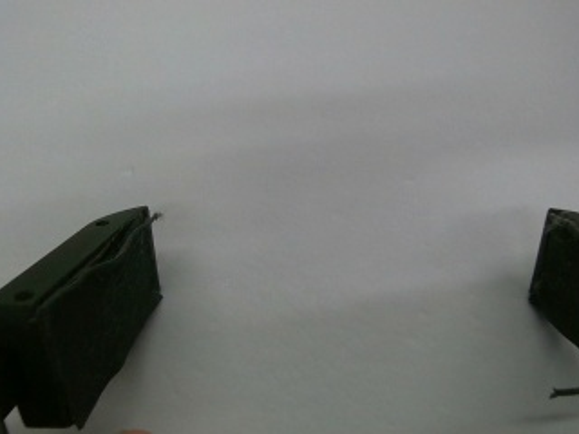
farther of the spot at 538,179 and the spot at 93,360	spot at 538,179
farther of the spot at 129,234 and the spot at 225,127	spot at 225,127
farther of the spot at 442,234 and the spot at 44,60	spot at 44,60
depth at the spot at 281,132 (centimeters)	11.5
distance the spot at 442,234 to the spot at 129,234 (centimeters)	6.9
